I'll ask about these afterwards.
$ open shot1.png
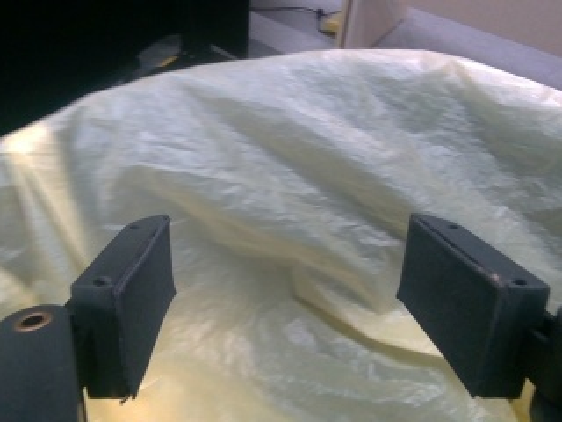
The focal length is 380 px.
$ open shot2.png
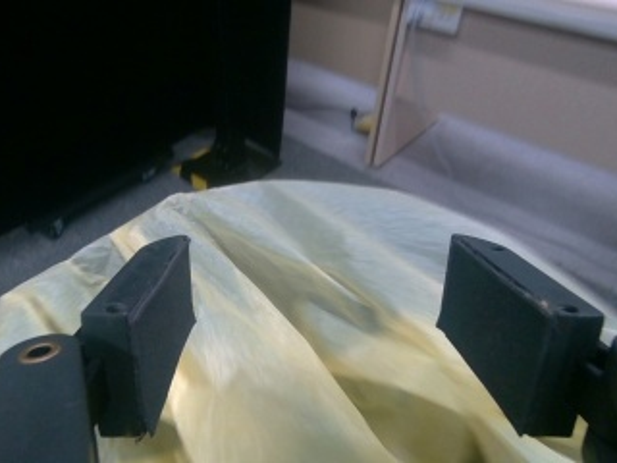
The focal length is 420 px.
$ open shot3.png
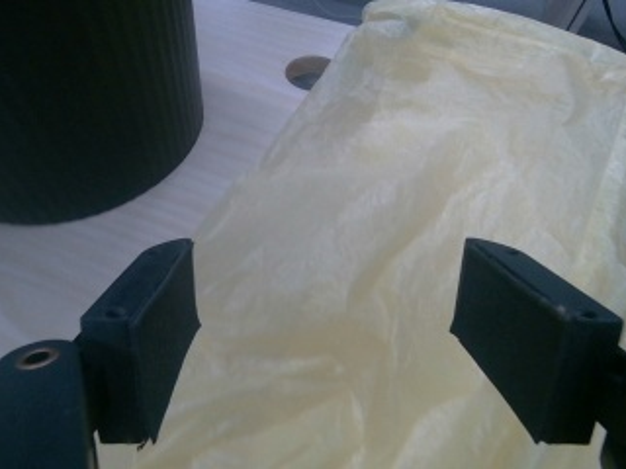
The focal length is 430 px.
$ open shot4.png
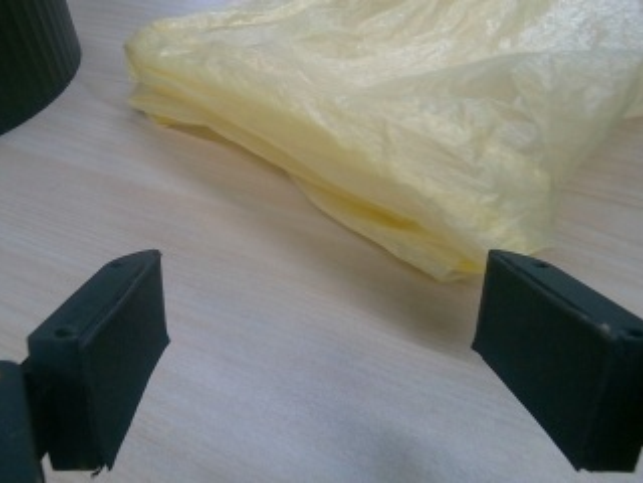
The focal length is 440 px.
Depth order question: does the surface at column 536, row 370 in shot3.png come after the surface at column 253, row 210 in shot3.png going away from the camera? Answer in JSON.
{"value": false}
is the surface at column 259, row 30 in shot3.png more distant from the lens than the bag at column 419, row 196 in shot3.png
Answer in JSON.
{"value": true}
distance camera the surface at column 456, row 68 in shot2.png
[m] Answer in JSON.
{"value_m": 1.41}
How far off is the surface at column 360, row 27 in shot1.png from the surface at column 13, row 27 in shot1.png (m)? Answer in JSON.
{"value_m": 1.24}
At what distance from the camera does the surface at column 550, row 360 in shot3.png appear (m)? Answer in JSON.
{"value_m": 0.07}
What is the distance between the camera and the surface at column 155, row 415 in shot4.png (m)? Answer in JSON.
{"value_m": 0.14}
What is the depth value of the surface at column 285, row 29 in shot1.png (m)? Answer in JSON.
{"value_m": 1.82}
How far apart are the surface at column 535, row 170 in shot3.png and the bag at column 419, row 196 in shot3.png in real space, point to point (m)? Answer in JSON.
{"value_m": 0.08}
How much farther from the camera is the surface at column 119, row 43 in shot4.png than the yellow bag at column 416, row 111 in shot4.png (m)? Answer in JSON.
{"value_m": 0.10}
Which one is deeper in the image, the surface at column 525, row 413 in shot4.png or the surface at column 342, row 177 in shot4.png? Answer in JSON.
{"value": "surface at column 342, row 177 in shot4.png"}
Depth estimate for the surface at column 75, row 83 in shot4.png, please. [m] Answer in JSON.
{"value_m": 0.25}
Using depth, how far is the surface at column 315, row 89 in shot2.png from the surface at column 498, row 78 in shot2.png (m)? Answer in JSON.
{"value_m": 1.12}
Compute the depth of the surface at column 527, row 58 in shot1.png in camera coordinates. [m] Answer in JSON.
{"value_m": 1.69}
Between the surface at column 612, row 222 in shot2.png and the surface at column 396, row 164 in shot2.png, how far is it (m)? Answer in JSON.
{"value_m": 0.83}
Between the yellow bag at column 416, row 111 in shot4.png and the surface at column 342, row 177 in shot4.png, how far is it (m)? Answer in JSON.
{"value_m": 0.04}
